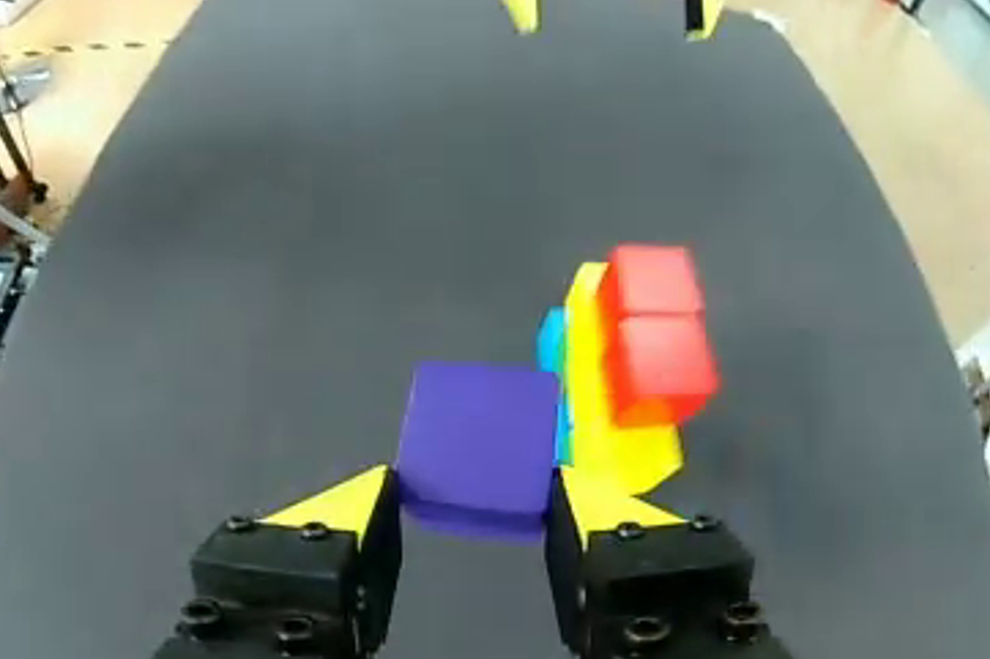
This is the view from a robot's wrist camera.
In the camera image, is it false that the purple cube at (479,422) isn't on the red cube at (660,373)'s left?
Yes.
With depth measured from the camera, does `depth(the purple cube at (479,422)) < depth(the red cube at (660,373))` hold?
Yes.
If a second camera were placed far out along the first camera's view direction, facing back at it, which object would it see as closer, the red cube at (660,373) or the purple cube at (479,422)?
The red cube.
